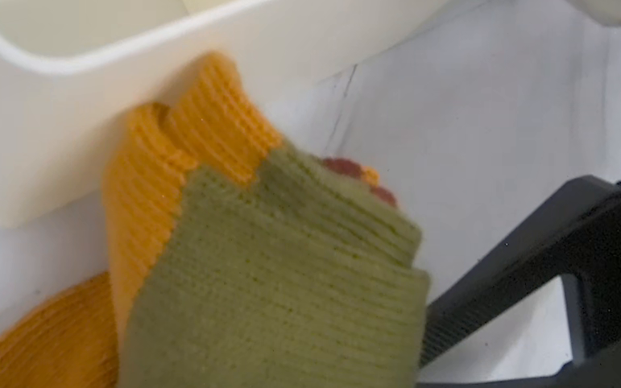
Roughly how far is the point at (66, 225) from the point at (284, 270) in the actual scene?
6.3 cm
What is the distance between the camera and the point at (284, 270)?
8.3 cm
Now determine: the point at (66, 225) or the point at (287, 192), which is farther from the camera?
The point at (66, 225)
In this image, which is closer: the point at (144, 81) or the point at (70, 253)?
The point at (144, 81)
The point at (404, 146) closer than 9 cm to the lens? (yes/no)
No
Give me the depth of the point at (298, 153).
8.3 cm
